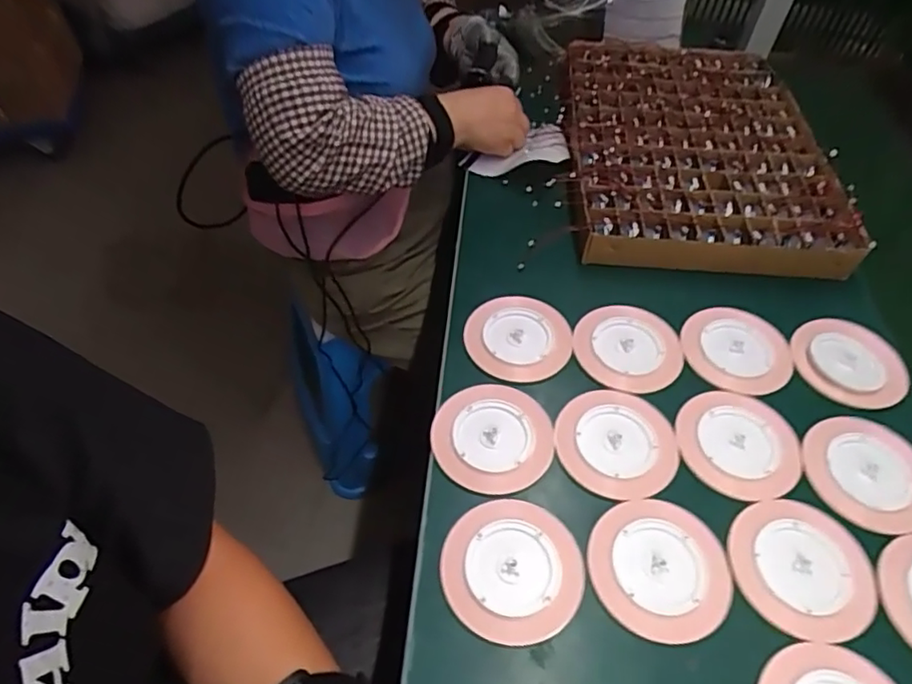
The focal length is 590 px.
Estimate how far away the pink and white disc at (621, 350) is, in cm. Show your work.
Edges: (573, 352), (682, 352)
Real span ≈ 10.4 cm
Span in pixels = 682 − 573 = 109 px
Distance = focal length × real span ÷ span in pixels = 590 × 10.4 ÷ 109 = 56.3 cm
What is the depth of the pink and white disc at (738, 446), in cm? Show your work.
Edges: (677, 444), (800, 445)
Real span ≈ 10.4 cm
Span in pixels = √((800 − 677)² + (445 − 444)²) = 123 px
Distance = focal length × real span ÷ span in pixels = 590 × 10.4 ÷ 123 = 49.9 cm
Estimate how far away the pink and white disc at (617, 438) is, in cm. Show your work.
Edges: (554, 443), (676, 443)
Real span ≈ 10.3 cm
Span in pixels = 676 − 554 = 122 px
Distance = focal length × real span ÷ span in pixels = 590 × 10.3 ÷ 122 = 49.8 cm
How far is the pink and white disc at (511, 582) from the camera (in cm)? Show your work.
Edges: (511, 498), (511, 646)
Real span ≈ 10.8 cm
Span in pixels = 646 − 498 = 148 px
Distance = focal length × real span ÷ span in pixels = 590 × 10.8 ÷ 148 = 43.1 cm
